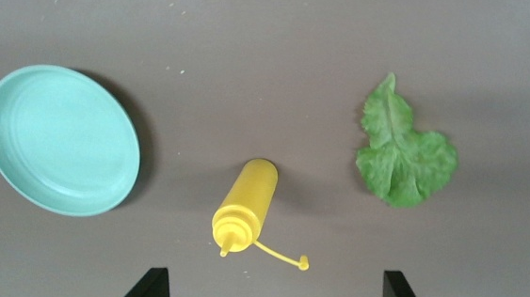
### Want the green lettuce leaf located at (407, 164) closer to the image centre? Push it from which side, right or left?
right

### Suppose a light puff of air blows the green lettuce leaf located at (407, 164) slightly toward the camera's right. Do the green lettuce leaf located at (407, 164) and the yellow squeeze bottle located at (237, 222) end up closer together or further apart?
further apart

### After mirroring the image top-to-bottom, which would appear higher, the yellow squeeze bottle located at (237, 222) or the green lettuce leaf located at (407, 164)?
the yellow squeeze bottle

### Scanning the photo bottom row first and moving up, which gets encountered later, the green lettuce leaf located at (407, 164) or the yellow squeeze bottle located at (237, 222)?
the green lettuce leaf

